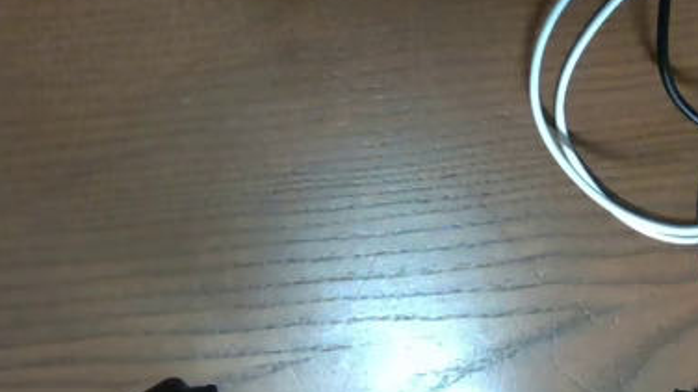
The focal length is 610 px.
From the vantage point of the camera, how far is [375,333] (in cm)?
22.5

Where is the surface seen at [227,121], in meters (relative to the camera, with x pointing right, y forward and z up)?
(-0.038, 0.205, 0.024)

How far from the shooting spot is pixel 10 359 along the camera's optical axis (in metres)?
0.230

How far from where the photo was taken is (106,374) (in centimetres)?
23.1

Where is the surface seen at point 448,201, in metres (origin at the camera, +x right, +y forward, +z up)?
(0.035, 0.210, -0.002)

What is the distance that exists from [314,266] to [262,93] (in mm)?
62

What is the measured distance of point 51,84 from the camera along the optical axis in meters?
0.203

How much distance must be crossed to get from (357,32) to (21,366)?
0.165 m

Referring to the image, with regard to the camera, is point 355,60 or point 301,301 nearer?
point 355,60

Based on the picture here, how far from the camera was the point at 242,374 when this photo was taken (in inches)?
9.06

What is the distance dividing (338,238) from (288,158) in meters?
0.033

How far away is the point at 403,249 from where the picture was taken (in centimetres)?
21.5

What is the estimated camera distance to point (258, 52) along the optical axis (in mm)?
199

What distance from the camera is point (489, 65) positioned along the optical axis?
0.647 feet

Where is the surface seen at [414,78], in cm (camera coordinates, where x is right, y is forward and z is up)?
(2.2, 19.9, 3.9)

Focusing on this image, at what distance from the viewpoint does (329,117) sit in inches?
8.01

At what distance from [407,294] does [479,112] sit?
71 millimetres

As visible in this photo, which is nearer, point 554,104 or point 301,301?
point 554,104

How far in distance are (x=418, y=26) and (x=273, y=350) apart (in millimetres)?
126

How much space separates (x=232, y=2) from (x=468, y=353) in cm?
14.8

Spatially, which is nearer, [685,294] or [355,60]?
[355,60]
